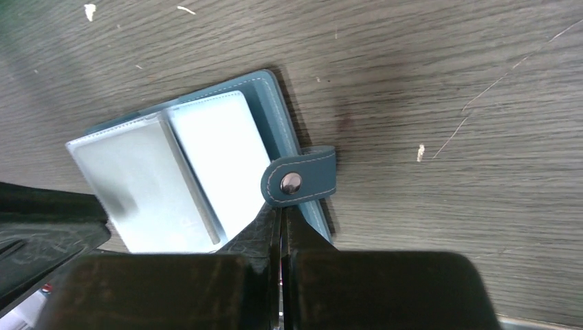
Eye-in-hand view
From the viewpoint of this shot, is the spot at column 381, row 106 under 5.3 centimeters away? No.
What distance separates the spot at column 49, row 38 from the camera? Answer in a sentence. The spot at column 49, row 38 appears at a camera distance of 18.1 centimeters.
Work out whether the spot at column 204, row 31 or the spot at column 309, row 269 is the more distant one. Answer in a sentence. In terms of distance to the camera, between the spot at column 204, row 31 and the spot at column 309, row 269 the larger belongs to the spot at column 204, row 31.
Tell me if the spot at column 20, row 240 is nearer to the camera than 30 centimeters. Yes.
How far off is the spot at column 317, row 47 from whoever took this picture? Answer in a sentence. In camera coordinates, the spot at column 317, row 47 has a depth of 12.2 centimeters.
